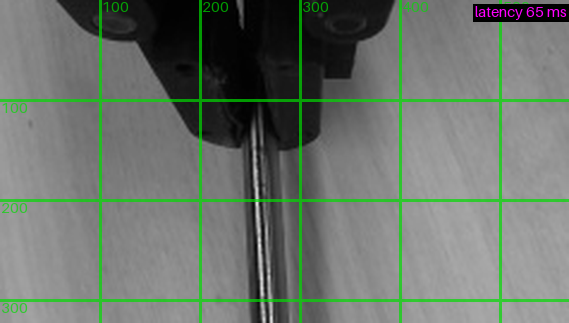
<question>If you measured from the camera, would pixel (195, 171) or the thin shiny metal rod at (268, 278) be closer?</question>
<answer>The thin shiny metal rod at (268, 278).</answer>
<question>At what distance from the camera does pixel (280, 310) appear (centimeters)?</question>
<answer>9.4 centimeters.</answer>
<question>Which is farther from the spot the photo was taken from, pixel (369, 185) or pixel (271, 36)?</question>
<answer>Pixel (369, 185).</answer>
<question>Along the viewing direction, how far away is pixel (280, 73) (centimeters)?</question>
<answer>7.4 centimeters.</answer>
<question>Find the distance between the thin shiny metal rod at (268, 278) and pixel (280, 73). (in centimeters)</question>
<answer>3.7 centimeters.</answer>
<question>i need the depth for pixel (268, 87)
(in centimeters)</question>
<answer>7.9 centimeters.</answer>
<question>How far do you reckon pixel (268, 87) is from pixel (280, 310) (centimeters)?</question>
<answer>4.1 centimeters.</answer>
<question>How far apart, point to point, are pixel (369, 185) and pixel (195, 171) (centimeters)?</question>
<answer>3.8 centimeters.</answer>
